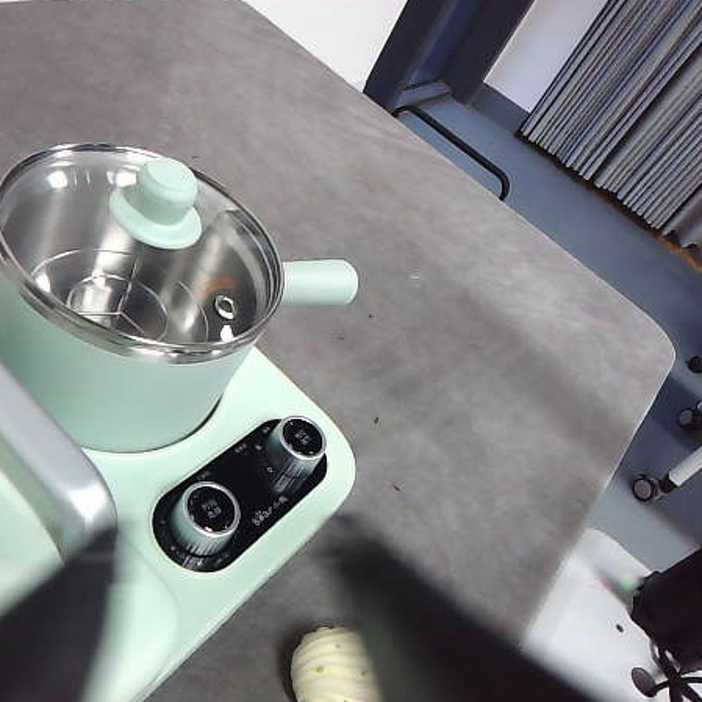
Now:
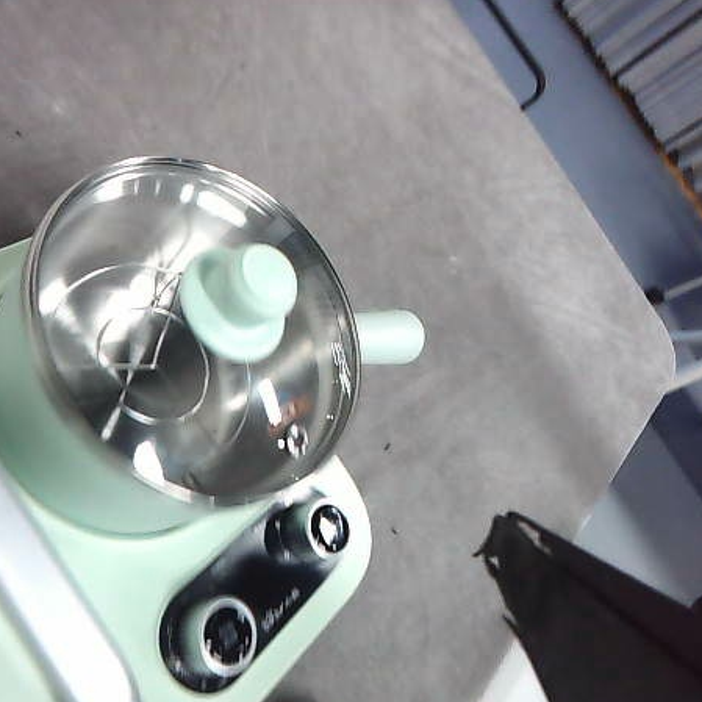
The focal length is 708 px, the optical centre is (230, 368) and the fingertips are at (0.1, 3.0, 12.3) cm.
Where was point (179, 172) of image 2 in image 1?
[100, 158]
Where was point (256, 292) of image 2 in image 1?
[162, 182]
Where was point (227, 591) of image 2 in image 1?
[209, 480]
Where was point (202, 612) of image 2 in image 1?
[185, 492]
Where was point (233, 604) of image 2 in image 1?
[215, 487]
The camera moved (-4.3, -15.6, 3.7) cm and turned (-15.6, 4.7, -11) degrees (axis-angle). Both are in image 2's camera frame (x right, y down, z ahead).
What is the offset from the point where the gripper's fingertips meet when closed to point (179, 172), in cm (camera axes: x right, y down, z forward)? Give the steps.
Same point in image 1: (100, 158)
Lens distortion: small
With the camera's turn undone = (100, 158) rotated by (15.6, -4.7, 11) degrees = (86, -114)
Shift in y = -114 - 172 = -286 px
Pixels from centre = -114 - 368 = -482 px
Depth = (focal length * move down - pixels from centre * move ahead) / shift = (708 * (-15.6) - (-482) * 3.7) / (-286) = (-11044.8 - (-1783.4)) / (-286) = -9261.4 / (-286) = 32.4 cm
Right of the camera = (x - centre x) * depth / focal length = (179 - 230) * 32.4 / 708 = -2.3 cm
Down from the camera = (y - centre y) * depth / focal length = (172 - 368) * 32.4 / 708 = -9.0 cm
From the fingertips = (right, down, depth) - fingertips = (-2.3, -9.0, 32.4) - (0.1, 3.0, 12.3) = (-2.4, -12.0, 20.1) cm
Would closing now pinch that exact spot? no
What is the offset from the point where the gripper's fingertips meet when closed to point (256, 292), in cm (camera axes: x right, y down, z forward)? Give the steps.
Same point in image 1: (162, 182)
Lens distortion: small
With the camera's turn undone = (162, 182) rotated by (15.6, -4.7, 11) degrees = (153, -66)
Shift in y = -66 - 292 = -358 px
Pixels from centre = -66 - 368 = -434 px
Depth = (focal length * move down - pixels from centre * move ahead) / shift = (708 * (-15.6) - (-434) * 3.7) / (-358) = (-11044.8 - (-1605.8)) / (-358) = -9439 / (-358) = 26.4 cm
Right of the camera = (x - centre x) * depth / focal length = (256 - 230) * 26.4 / 708 = 1.0 cm
Down from the camera = (y - centre y) * depth / focal length = (292 - 368) * 26.4 / 708 = -2.8 cm
From the fingertips = (right, down, depth) - fingertips = (1.0, -2.8, 26.4) - (0.1, 3.0, 12.3) = (0.9, -5.8, 14.1) cm
Would closing now pinch that exact spot? no
